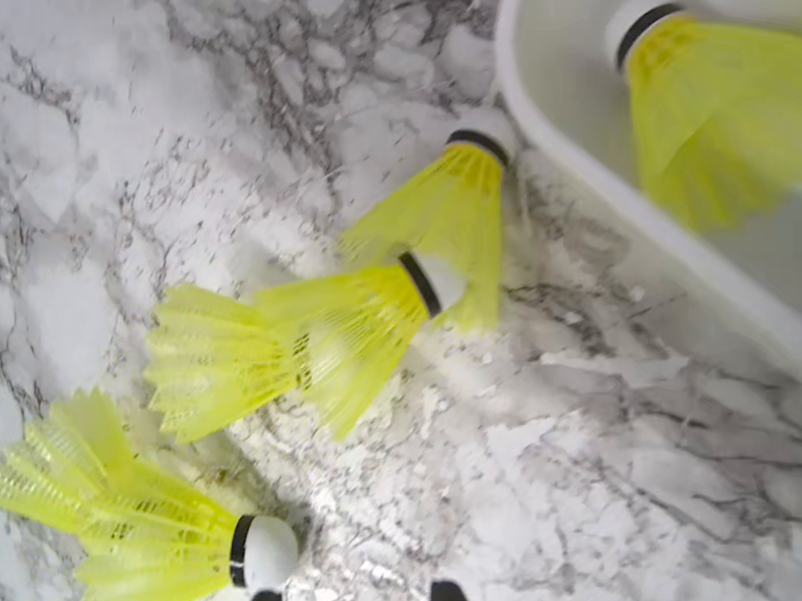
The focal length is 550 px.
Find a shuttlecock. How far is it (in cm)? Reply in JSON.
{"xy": [165, 543], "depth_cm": 21.9}
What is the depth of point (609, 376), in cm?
20.1
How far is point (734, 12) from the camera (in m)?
0.205
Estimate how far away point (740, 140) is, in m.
0.187
